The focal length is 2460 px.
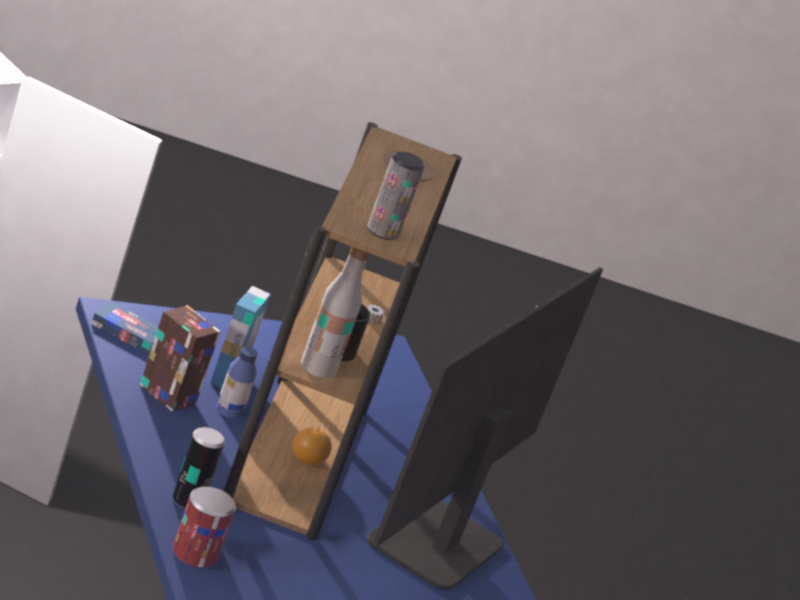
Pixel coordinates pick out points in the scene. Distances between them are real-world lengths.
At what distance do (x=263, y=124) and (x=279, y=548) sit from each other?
126.04 inches

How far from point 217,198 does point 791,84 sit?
163.2 centimetres

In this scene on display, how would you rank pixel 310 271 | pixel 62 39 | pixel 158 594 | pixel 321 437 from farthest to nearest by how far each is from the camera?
1. pixel 62 39
2. pixel 158 594
3. pixel 321 437
4. pixel 310 271

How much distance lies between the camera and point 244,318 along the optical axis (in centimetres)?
427.1

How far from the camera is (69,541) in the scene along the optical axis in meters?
5.279

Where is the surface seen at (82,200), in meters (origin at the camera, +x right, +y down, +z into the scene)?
(-0.651, -0.204, 5.043)

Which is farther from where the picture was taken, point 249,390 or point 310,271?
point 249,390

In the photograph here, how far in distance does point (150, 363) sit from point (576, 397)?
8.082ft

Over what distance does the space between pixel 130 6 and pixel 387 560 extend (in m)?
3.207

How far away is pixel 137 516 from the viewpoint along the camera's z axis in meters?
5.436

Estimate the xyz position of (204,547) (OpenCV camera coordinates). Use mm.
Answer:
(-305, 387, 3842)

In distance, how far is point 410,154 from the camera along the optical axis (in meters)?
3.797

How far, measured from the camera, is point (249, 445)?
3.975 meters

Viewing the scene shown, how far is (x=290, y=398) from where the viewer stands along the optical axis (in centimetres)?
436.6

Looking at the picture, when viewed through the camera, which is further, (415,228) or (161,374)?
(161,374)

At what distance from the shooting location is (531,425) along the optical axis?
4262mm

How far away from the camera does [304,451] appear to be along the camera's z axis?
4.167m

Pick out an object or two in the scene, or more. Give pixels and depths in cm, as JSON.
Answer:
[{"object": "box", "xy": [241, 331], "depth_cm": 428.3}, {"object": "can", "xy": [204, 527], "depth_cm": 382.3}]
